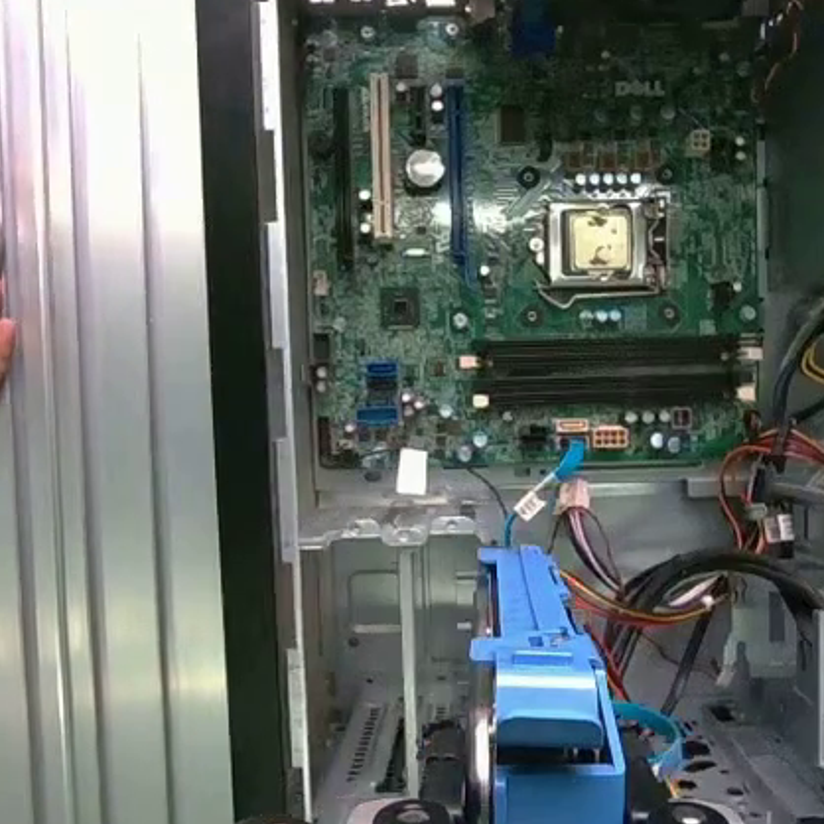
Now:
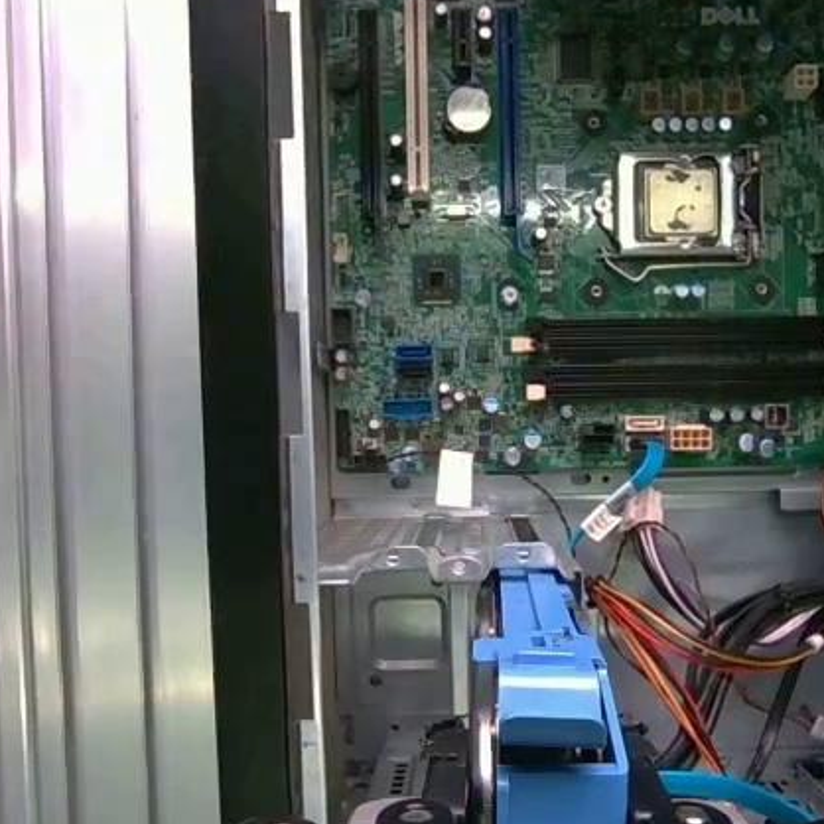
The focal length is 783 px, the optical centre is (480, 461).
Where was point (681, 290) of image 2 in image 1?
[601, 315]
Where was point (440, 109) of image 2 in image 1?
[401, 168]
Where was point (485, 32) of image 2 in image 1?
[437, 105]
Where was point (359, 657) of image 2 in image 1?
[340, 622]
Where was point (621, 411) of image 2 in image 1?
[554, 415]
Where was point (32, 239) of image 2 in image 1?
[64, 276]
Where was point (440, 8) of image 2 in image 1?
[400, 86]
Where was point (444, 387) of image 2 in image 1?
[406, 397]
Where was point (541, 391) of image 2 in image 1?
[484, 399]
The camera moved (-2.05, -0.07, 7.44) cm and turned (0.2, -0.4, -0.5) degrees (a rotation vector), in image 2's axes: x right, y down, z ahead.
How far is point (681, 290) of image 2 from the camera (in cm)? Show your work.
Match in image 1: (601, 315)
Lens distortion: small
With the camera's turn undone = (601, 315) rotated by (-0.2, 0.4, 0.5) degrees = (608, 319)
Parallax in x = 608 - 681 = -73 px
Pixels from centre = 608 - 480 = 128 px
Depth = (focal length × move right - pixels from centre × move ahead) / parallax = (783 × (-2.05) - 128 × 7.44) / (-73) = (-1605.15 - 952.32) / (-73) = -2557.47 / (-73) = 35.0 cm
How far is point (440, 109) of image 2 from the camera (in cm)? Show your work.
Match in image 1: (401, 168)
Lens distortion: small
With the camera's turn undone = (401, 168) rotated by (-0.2, 0.4, 0.5) degrees = (409, 171)
Parallax in y = 171 - 109 = 62 px
Pixels from centre = 171 - 461 = -290 px
Depth = (focal length × move down - pixels from centre × move ahead) / parallax = (783 × (-0.07) - (-290) × 7.44) / 62 = (-54.81 - (-2157.6)) / 62 = 2102.79 / 62 = 33.9 cm
